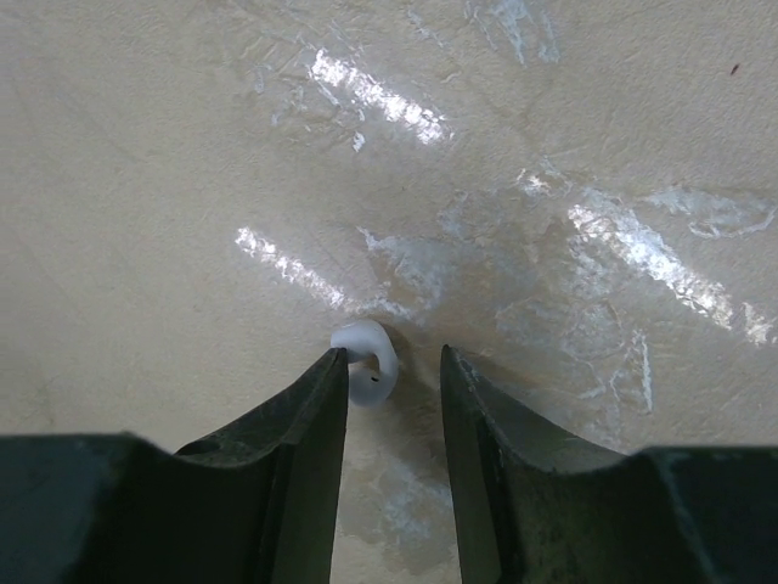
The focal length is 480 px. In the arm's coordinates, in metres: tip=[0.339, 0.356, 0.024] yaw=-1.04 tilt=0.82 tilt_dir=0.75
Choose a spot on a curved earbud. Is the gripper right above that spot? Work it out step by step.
Curved earbud: at (362, 340)
Spot straight below the gripper: (399, 353)
Error right in the picture ≈ -0.010 m
Error up in the picture ≈ 0.004 m
Picture right, in the arm's axes = (cos(yaw), sin(yaw)) = (cos(-1.04), sin(-1.04)) = (0.506, -0.862)
Picture up, in the arm's axes = (-sin(yaw), cos(yaw)) = (0.862, 0.506)
Move = error right × picture right + error up × picture up = -0.010 × (0.506, -0.862) + 0.004 × (0.862, 0.506) = (-0.002, 0.011) m
New position = tip + move = (0.339, 0.356) + (-0.002, 0.011) = (0.337, 0.367) m
Length of the move = √((-0.002)² + 0.011²) = 0.011 m
Lined up (within 0.02 m)? 0.011 < 0.02, so yes
